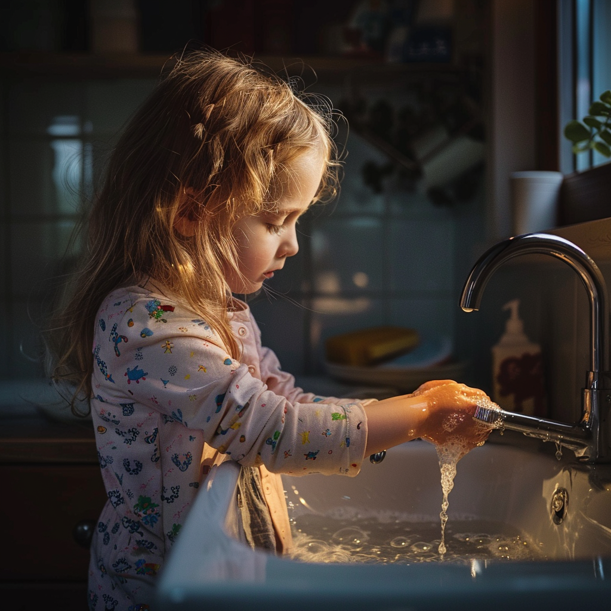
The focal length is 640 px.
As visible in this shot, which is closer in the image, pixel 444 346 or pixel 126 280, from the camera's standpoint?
pixel 126 280

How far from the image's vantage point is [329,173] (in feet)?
3.55

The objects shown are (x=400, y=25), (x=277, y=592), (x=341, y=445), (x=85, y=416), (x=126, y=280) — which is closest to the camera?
(x=277, y=592)

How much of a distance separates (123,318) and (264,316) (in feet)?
3.05

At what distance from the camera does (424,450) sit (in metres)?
0.89

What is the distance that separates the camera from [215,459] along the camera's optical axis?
2.39ft

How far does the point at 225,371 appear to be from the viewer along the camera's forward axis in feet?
2.11

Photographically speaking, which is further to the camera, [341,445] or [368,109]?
[368,109]

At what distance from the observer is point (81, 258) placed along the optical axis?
0.91 m

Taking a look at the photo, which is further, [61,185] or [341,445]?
[61,185]

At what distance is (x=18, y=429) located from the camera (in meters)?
1.07

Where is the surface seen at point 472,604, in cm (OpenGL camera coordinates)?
(9, -16, -34)

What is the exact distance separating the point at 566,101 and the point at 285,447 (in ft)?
3.08

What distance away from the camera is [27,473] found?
1014 millimetres

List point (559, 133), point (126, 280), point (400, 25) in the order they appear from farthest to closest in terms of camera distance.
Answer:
point (400, 25)
point (559, 133)
point (126, 280)

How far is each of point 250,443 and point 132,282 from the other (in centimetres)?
25

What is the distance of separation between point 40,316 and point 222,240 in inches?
28.3

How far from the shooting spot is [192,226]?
2.55 feet

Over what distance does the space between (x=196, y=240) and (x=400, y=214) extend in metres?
0.93

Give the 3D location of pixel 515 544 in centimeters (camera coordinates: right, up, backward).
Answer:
(25, -28, -75)

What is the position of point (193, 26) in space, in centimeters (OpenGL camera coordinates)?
(-27, 67, -155)

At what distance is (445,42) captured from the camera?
1.47 metres

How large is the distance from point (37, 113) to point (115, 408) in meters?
1.09
